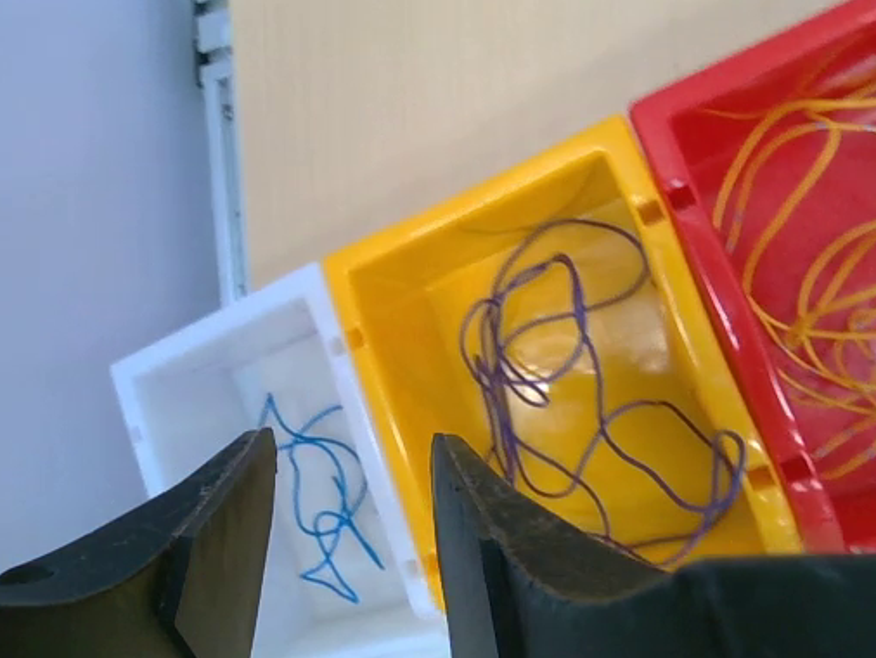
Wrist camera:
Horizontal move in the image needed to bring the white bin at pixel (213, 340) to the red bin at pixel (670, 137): right.
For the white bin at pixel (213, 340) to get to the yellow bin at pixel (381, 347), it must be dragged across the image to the right.
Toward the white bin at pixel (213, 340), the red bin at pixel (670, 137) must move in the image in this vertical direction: down.
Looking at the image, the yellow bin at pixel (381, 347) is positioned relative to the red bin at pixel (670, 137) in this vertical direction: down.
